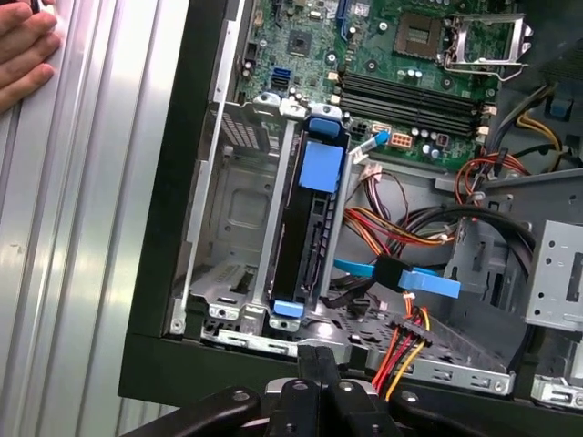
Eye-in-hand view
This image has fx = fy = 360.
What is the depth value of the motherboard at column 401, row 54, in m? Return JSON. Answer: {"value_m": 0.341}
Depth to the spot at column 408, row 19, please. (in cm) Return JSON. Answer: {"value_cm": 34.0}
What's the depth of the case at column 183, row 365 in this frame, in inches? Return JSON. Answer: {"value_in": 7.4}
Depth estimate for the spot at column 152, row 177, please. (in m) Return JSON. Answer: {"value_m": 0.360}
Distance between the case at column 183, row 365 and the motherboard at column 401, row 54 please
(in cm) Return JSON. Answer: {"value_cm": 32.4}
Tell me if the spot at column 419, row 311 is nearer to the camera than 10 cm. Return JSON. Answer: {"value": false}
